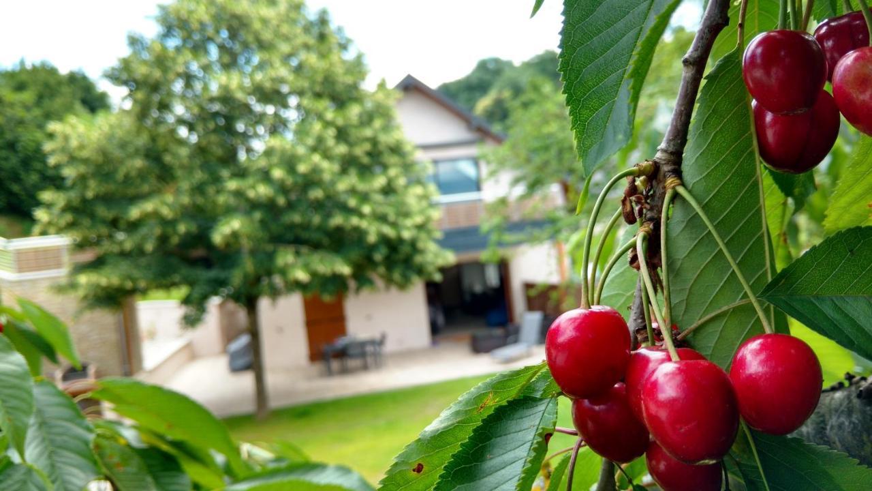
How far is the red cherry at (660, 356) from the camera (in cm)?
16.6
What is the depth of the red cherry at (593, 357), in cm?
17.1
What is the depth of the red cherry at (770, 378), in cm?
15.7
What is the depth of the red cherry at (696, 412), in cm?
15.0
